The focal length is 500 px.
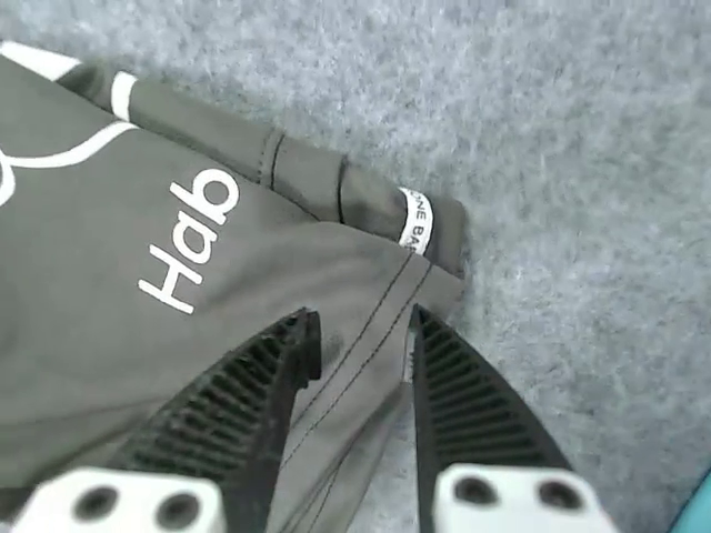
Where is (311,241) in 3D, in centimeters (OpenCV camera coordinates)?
(-1.1, -0.6, 15.0)

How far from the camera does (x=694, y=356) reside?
0.182 meters

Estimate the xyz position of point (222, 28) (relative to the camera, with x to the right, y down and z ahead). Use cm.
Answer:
(-3.8, -7.0, 15.3)

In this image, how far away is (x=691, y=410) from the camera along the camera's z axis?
0.623ft

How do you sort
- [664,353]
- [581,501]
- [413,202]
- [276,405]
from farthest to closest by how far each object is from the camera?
1. [664,353]
2. [413,202]
3. [276,405]
4. [581,501]

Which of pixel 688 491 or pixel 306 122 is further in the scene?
pixel 688 491

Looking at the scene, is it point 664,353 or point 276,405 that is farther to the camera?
point 664,353

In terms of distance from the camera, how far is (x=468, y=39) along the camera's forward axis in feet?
0.495

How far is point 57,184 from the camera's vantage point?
0.151 m

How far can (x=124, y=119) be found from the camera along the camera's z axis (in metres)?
0.154

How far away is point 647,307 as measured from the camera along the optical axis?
0.177 metres

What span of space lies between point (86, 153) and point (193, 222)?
0.120 ft

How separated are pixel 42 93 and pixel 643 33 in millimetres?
177

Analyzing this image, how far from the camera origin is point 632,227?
0.167m

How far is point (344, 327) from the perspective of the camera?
157 millimetres

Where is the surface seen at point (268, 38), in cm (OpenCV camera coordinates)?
(-2.5, -6.7, 15.3)

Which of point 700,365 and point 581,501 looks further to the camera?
point 700,365

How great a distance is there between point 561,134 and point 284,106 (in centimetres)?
8.7

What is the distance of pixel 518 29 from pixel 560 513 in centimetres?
13.1

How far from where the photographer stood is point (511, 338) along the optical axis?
183mm

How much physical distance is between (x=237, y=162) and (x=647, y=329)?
152mm

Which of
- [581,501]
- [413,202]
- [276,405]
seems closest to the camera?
[581,501]

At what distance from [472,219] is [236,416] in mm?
106
